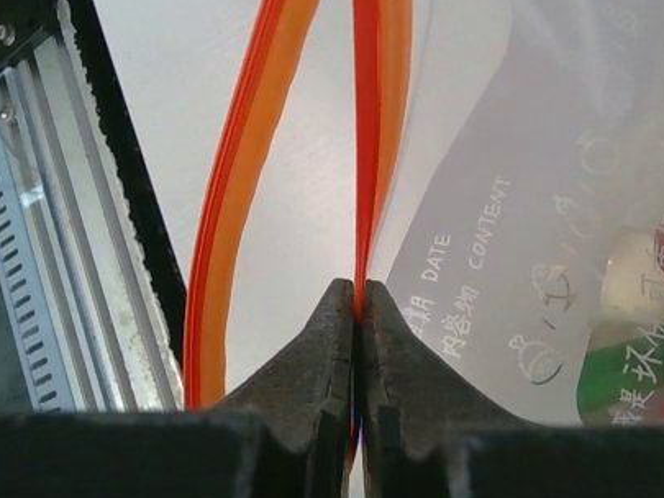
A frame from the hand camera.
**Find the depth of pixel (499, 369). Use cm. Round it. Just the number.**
28

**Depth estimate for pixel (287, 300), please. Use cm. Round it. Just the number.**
34

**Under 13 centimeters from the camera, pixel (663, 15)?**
no

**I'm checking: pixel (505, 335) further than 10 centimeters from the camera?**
yes

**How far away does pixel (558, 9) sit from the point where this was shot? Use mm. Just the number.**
268

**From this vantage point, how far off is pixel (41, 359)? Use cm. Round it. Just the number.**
43

